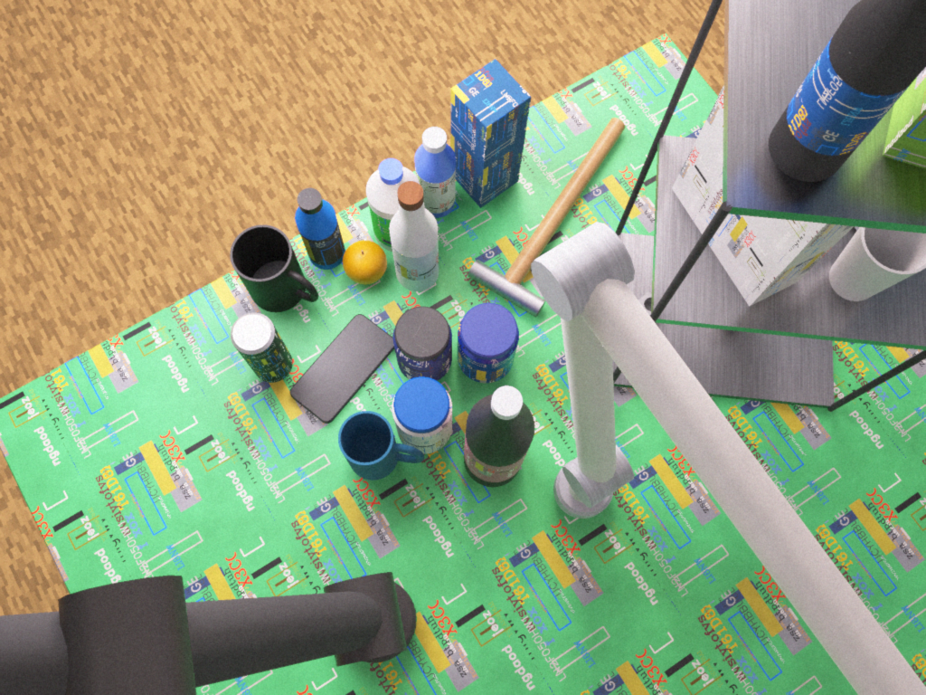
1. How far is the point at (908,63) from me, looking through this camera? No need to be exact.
0.54 metres
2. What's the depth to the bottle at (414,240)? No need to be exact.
1.06 metres
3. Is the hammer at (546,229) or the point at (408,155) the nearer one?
the hammer at (546,229)
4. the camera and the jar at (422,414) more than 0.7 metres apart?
yes
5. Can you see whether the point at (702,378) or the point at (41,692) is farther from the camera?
the point at (702,378)
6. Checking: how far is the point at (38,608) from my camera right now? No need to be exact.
1.85 metres
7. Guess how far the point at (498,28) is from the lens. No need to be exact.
2.31 metres
